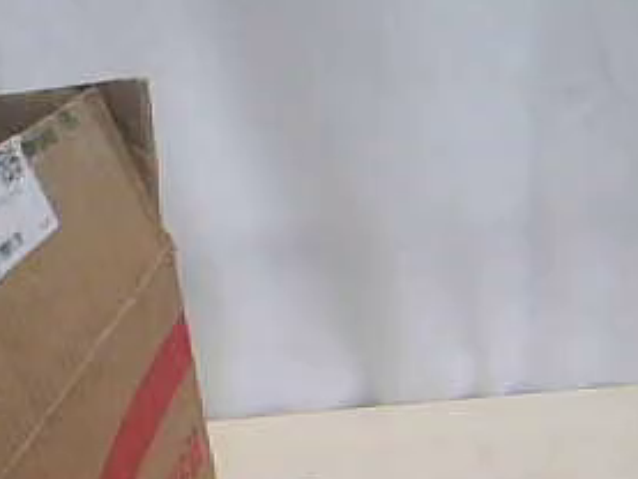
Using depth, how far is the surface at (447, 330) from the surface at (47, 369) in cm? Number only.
45.0

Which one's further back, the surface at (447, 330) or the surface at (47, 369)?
surface at (447, 330)

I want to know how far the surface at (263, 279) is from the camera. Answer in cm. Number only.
72.9

